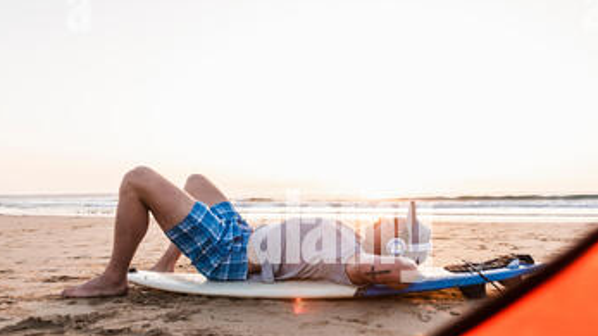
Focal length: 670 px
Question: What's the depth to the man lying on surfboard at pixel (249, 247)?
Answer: ~2.97m.

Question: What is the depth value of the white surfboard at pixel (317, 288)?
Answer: ~2.75m.

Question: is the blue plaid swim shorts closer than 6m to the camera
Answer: Yes.

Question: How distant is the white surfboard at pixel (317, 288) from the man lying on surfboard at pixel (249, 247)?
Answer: ~0.42m.

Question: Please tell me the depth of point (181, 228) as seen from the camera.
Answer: ~2.73m.

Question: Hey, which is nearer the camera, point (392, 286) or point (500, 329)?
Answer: Point (500, 329).

